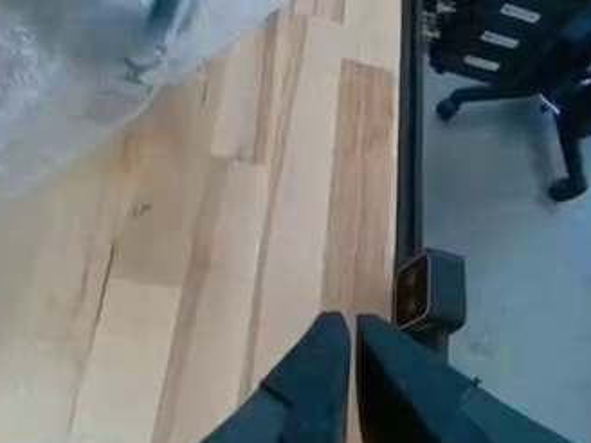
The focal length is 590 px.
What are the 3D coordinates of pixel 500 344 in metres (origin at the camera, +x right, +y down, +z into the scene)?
(0.456, 0.276, 1.286)

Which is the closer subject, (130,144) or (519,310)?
(130,144)

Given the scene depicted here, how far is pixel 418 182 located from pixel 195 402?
0.761 ft

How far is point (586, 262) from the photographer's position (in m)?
1.447

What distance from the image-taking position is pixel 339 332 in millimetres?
95

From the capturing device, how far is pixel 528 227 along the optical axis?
1455 millimetres

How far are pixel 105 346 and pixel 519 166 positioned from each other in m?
1.410

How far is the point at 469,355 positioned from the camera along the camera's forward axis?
125.5cm

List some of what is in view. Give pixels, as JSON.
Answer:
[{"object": "wrap", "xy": [63, 22]}]

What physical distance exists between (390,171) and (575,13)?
386 millimetres

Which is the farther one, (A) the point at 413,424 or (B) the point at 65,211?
(B) the point at 65,211

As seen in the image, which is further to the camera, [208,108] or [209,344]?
[208,108]

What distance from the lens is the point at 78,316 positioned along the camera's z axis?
1.118ft

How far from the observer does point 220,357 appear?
13.86 inches

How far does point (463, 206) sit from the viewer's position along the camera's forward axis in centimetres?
143.8

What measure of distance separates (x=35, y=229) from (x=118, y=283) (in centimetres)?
6.1

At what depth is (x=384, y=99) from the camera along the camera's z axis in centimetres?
47.6

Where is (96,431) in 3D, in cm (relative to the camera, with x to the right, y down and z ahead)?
(-10.9, 11.5, 31.6)
